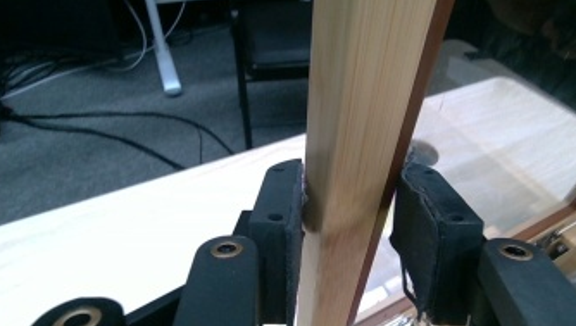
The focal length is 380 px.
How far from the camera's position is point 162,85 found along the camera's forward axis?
1750mm

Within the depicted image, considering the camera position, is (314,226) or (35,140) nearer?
(314,226)

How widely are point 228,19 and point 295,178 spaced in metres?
2.39

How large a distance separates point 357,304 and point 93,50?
1823 millimetres

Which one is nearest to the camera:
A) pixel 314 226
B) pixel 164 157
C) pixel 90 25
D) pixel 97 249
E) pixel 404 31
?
pixel 404 31

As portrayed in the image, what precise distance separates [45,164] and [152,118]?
15.90 inches

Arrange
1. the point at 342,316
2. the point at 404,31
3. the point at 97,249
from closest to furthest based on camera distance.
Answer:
the point at 404,31, the point at 342,316, the point at 97,249

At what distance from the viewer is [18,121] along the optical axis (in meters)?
1.54

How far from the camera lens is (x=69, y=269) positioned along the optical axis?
316 mm

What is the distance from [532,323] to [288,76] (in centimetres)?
108.7

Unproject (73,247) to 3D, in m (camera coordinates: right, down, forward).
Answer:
(-0.182, 0.072, 0.331)

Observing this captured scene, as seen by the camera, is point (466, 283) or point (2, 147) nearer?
point (466, 283)

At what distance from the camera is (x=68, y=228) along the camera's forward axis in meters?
0.35

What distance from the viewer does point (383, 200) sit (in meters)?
0.10

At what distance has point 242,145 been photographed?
145.0cm

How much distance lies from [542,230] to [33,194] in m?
1.42

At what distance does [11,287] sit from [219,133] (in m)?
1.22

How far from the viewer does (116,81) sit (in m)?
1.77

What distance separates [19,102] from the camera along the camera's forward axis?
5.401 ft

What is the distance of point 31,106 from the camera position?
1.63 metres

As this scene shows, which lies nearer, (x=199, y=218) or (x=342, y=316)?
(x=342, y=316)

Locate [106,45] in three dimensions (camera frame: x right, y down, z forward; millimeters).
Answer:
(-759, -492, 1650)

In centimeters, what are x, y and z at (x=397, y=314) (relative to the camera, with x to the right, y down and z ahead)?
(5.8, 8.0, 19.1)
